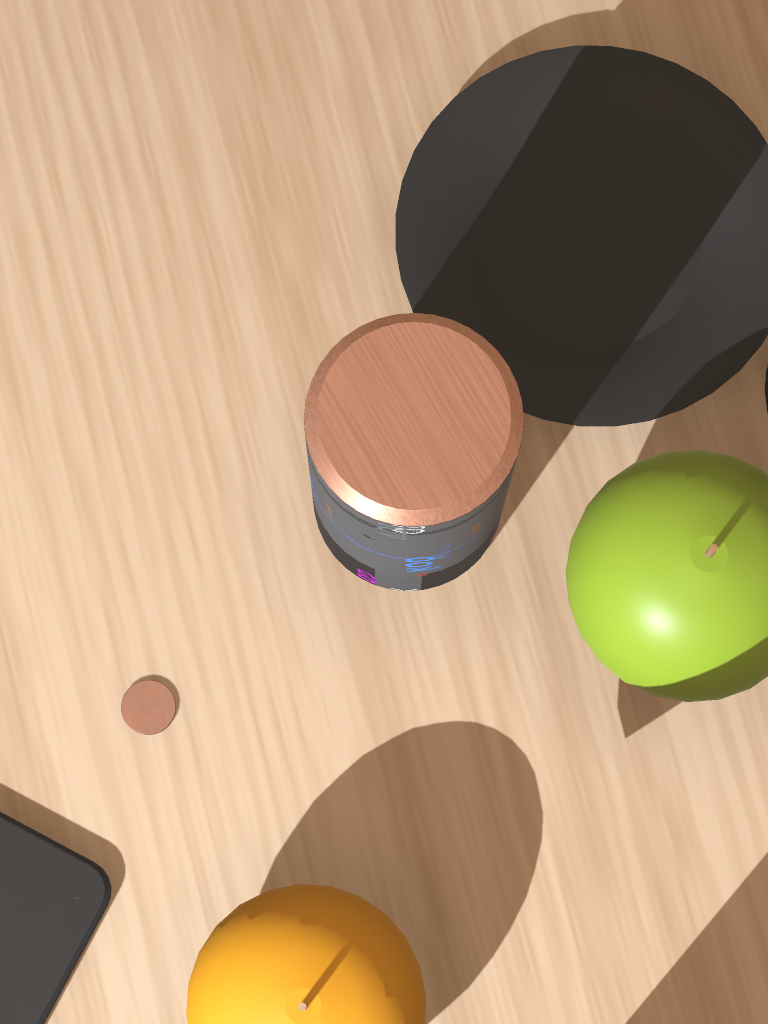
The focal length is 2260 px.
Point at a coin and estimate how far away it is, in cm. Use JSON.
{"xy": [148, 707], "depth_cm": 77.7}
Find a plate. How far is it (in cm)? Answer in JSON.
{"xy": [593, 231], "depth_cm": 81.1}
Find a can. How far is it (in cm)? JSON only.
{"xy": [411, 449], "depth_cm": 67.3}
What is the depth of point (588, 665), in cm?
78.3
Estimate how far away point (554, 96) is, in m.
0.814
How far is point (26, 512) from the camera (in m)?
0.793
